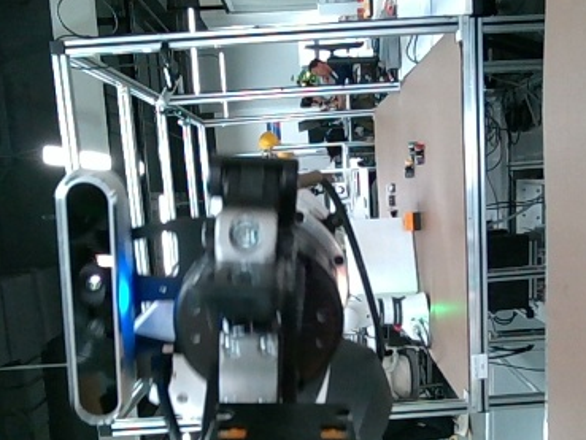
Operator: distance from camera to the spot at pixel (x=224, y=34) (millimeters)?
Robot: 1826 millimeters
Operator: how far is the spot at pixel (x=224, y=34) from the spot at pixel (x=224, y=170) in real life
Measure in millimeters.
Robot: 1710 millimeters
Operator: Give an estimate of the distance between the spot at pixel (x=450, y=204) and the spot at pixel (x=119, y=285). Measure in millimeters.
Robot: 1859 millimeters
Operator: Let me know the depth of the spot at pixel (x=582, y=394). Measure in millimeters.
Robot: 1030 millimeters
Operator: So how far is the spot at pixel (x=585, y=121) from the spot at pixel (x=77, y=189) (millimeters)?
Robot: 949 millimeters
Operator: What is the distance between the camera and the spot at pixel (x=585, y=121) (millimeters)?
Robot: 1006 millimeters
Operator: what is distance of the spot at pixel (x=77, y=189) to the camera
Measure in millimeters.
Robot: 266 millimeters
